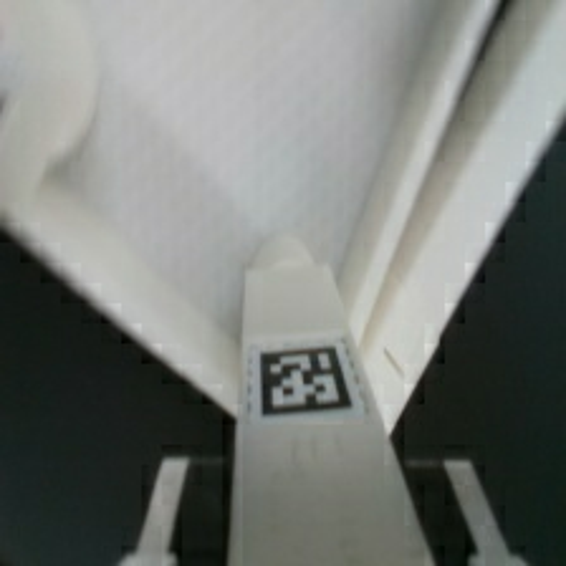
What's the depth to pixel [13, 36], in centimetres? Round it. 15
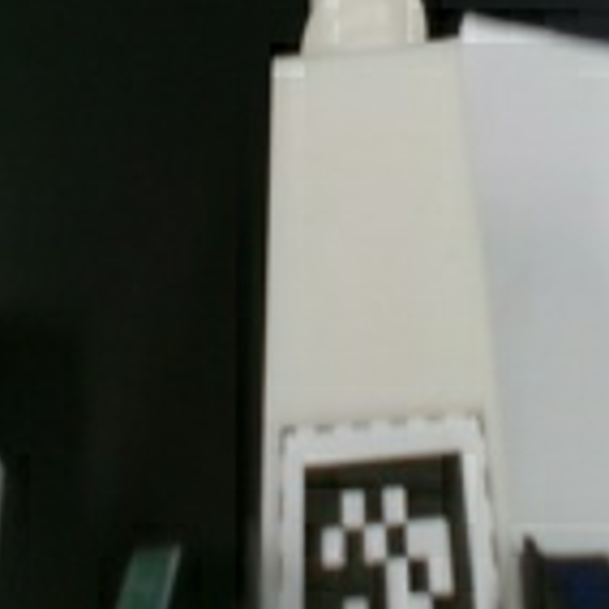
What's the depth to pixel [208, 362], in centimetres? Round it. 15
